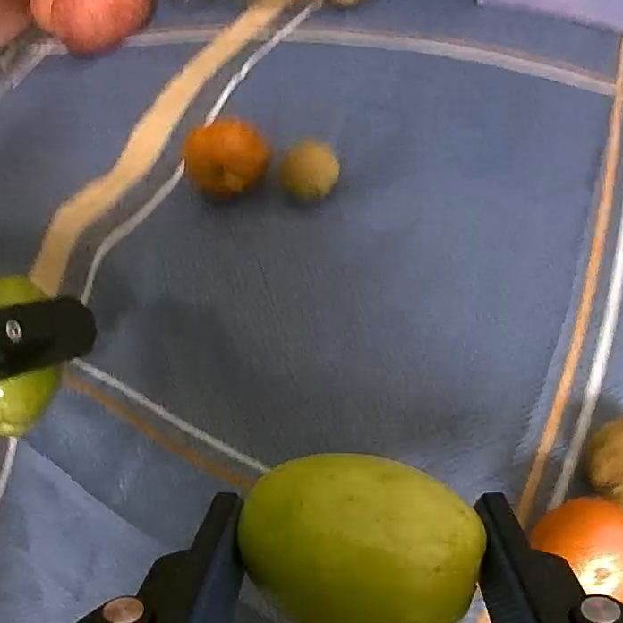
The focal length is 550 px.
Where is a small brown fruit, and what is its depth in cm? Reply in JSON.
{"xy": [310, 168], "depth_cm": 20.9}
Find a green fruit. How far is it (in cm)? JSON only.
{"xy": [364, 548], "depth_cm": 9.2}
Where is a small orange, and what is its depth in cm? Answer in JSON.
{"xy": [598, 535], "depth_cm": 12.8}
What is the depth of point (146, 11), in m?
0.315
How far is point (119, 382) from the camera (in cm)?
20.0
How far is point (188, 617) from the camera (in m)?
0.073
